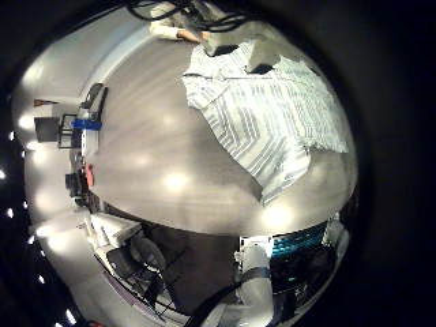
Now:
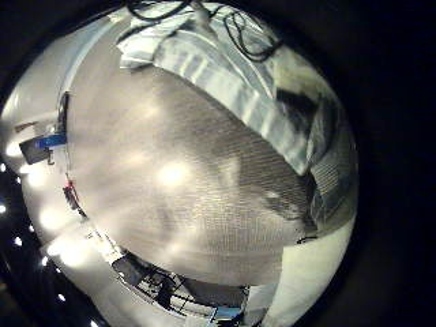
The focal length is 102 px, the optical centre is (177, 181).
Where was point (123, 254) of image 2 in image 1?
[121, 244]
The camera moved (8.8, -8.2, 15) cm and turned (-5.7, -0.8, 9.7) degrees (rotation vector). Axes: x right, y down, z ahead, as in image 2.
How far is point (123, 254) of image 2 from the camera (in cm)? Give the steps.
In image 1: (121, 244)
Lens distortion: too large to triangulate
Estimated depth ≈ 98.9 cm
